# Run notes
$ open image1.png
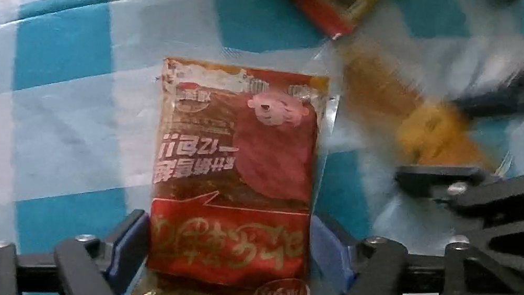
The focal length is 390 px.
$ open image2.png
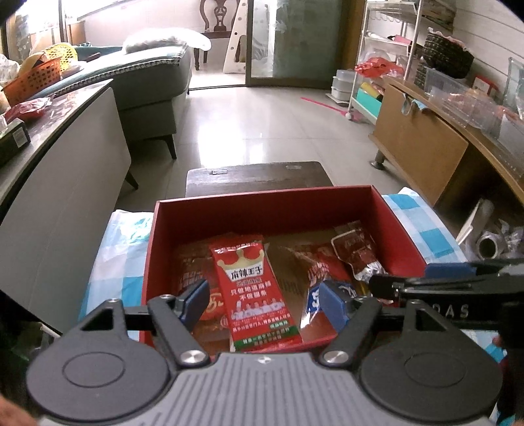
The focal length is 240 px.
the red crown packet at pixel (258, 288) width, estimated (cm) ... 5.7
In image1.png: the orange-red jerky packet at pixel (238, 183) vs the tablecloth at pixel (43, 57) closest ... orange-red jerky packet
